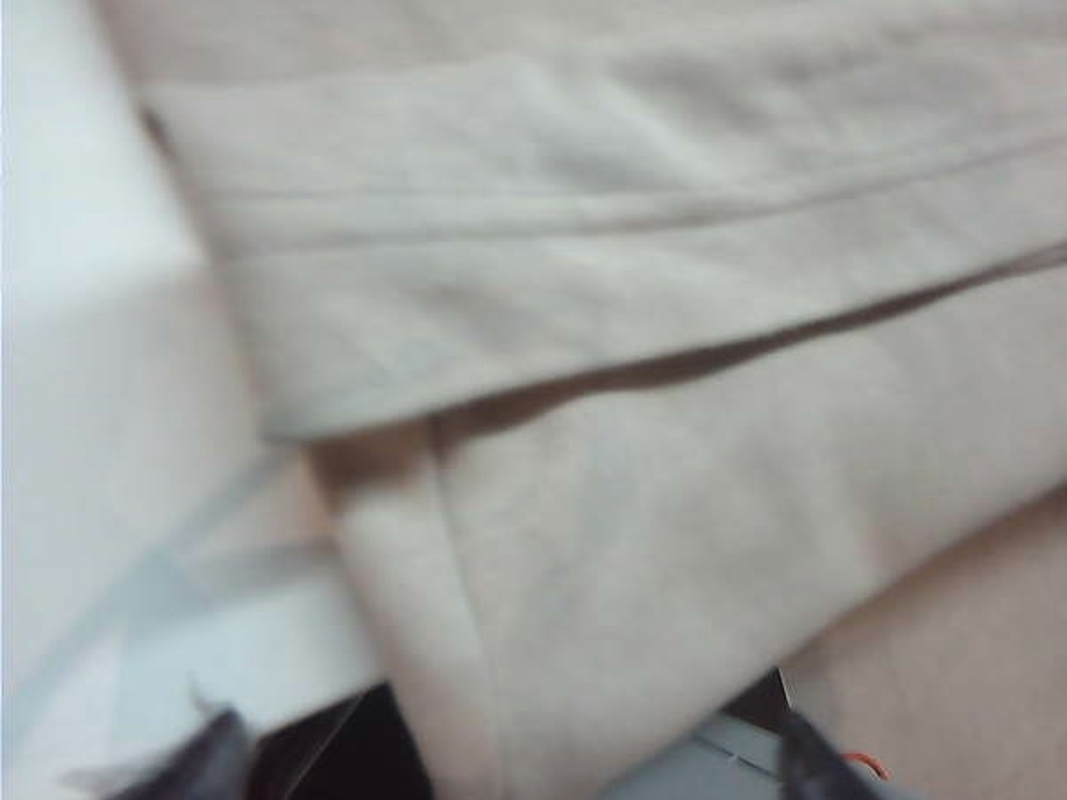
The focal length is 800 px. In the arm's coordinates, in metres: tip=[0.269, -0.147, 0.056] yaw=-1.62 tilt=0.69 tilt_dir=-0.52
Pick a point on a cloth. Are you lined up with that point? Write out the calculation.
Cloth: pixel (658, 328)
Where the gripper would land, going straight down: (470, 698)
Gap right in the image ≈ 0.030 m
Gap up in the image ≈ 0.057 m
Image right, in the arm's axes = (cos(yaw), sin(yaw)) = (cos(-1.62), sin(-1.62)) = (-0.049, -0.999)
Image up, in the arm's axes = (-sin(yaw), cos(yaw)) = (0.999, -0.049)
Move = gap right × image right + gap up × image up = 0.030 × (-0.049, -0.999) + 0.057 × (0.999, -0.049) = (0.055, -0.033) m
New position = tip + move = (0.269, -0.147) + (0.055, -0.033) = (0.324, -0.180) m
Length of the move = √(0.055² + (-0.033)²) = 0.064 m
Lined up (within 0.02 m)? 0.064 ≥ 0.02, so no
